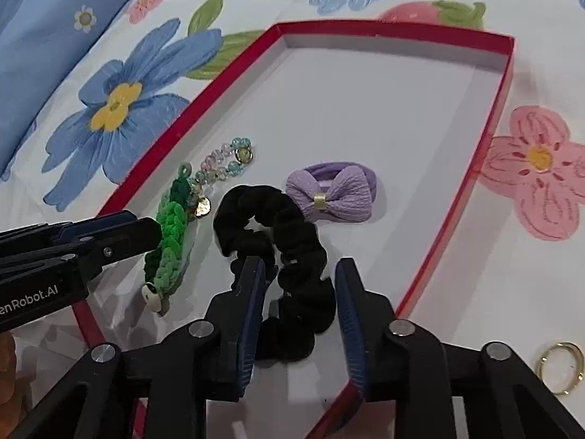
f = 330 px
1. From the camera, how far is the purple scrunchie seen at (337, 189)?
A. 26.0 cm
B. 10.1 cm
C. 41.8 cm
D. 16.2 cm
D.
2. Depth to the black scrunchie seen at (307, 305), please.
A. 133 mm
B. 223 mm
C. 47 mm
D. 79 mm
A.
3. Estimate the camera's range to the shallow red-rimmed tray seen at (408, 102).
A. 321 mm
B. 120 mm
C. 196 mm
C.
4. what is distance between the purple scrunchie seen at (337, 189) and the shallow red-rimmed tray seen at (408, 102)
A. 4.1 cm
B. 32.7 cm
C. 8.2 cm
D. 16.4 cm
C.
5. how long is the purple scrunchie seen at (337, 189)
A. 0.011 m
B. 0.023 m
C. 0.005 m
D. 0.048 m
D.
